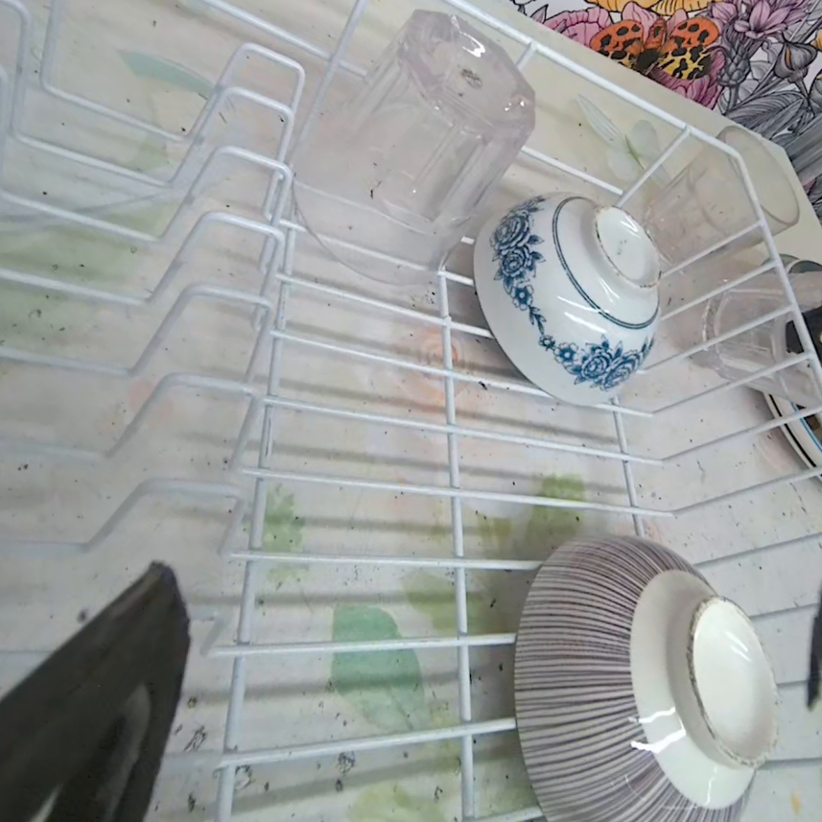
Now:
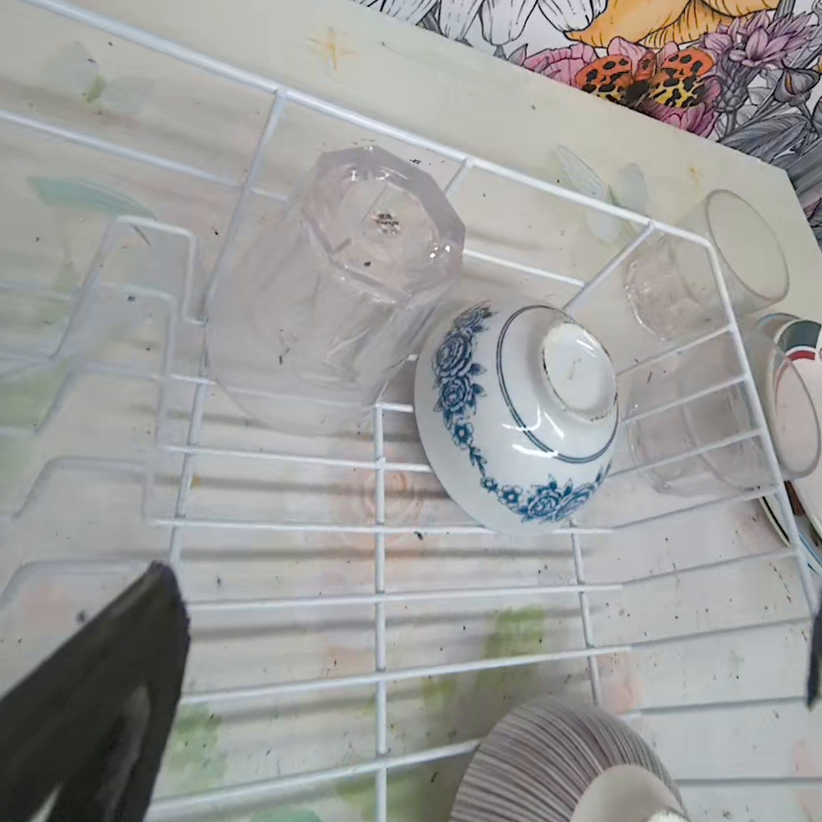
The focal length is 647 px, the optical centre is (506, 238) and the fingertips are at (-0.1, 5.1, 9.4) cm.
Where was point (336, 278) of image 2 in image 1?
[429, 109]
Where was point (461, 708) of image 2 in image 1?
[514, 549]
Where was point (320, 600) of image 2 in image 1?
[398, 422]
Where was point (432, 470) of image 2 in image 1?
[492, 335]
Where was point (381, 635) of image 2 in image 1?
[446, 469]
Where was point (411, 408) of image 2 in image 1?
[471, 280]
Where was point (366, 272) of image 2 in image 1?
[457, 105]
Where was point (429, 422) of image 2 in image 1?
[489, 291]
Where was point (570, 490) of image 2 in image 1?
[619, 353]
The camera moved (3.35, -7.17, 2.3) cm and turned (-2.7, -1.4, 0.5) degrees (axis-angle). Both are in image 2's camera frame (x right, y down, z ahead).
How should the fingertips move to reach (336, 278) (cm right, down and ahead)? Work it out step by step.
Match in image 1: (429, 109)
Lens distortion: small
With the camera's turn undone = (429, 109) rotated by (2.7, 1.4, -0.5) degrees = (443, 78)
Disparity in y = 78 - 278 = -200 px
Pixels from centre = 78 - 238 = -160 px
Depth = (focal length * move down - pixels from centre * move ahead) / disparity = (647 * (-7.17) - (-160) * 2.3) / (-200) = (-4638.99 - (-368)) / (-200) = -4270.99 / (-200) = 21.4 cm
Right of the camera = (x - centre x) * depth / focal length = (336 - 506) * 21.4 / 647 = -5.6 cm
Down from the camera = (y - centre y) * depth / focal length = (278 - 238) * 21.4 / 647 = 1.3 cm
Offset = (right, down, depth) - fingertips = (-5.6, 1.3, 21.4) - (-0.1, 5.1, 9.4) = (-5.5, -3.8, 12.0) cm
Between the fingers? no
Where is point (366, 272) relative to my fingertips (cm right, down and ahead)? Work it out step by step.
Match in image 1: (457, 105)
Lens distortion: small
With the camera's turn undone = (457, 105) rotated by (2.7, 1.4, -0.5) degrees = (471, 73)
Disparity in y = 73 - 272 = -199 px
Pixels from centre = 73 - 238 = -165 px
Depth = (focal length * move down - pixels from centre * move ahead) / disparity = (647 * (-7.17) - (-165) * 2.3) / (-199) = (-4638.99 - (-379.5)) / (-199) = -4259.49 / (-199) = 21.4 cm
Right of the camera = (x - centre x) * depth / focal length = (366 - 506) * 21.4 / 647 = -4.6 cm
Down from the camera = (y - centre y) * depth / focal length = (272 - 238) * 21.4 / 647 = 1.1 cm
Offset = (right, down, depth) - fingertips = (-4.6, 1.1, 21.4) - (-0.1, 5.1, 9.4) = (-4.5, -4.0, 12.0) cm
Between the fingers? no
